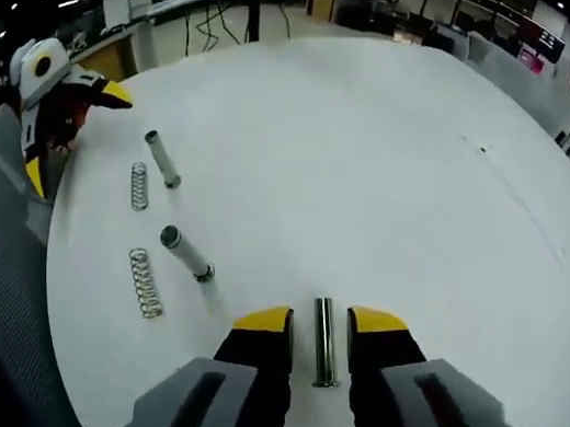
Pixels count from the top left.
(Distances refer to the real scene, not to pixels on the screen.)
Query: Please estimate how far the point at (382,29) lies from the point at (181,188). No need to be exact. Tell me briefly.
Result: My estimate is 4959 mm.
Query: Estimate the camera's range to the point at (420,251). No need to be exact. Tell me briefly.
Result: Estimated at 161 mm.
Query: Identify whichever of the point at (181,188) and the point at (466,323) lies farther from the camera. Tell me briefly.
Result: The point at (181,188).
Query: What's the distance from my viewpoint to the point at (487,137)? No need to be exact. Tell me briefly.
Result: Roughly 264 mm from the viewpoint.
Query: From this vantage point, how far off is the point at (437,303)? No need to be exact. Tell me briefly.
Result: Depth: 136 mm.
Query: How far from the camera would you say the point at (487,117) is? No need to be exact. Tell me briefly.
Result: Roughly 306 mm.
